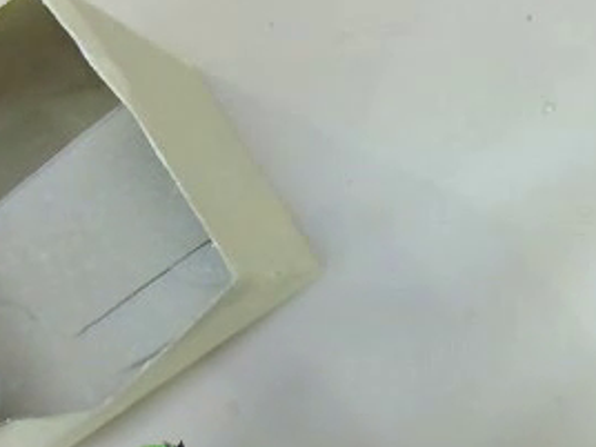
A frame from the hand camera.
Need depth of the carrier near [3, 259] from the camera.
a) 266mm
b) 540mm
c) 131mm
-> a
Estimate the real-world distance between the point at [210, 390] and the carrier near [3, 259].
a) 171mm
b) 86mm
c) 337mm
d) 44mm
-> b
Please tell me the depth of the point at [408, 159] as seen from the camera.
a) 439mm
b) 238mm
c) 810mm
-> b
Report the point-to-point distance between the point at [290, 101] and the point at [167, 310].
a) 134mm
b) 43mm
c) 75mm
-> c
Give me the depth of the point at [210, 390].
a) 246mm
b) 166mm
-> a
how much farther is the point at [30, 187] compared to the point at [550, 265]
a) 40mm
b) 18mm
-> a
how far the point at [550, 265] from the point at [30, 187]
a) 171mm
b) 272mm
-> a
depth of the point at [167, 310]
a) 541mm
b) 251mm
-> b
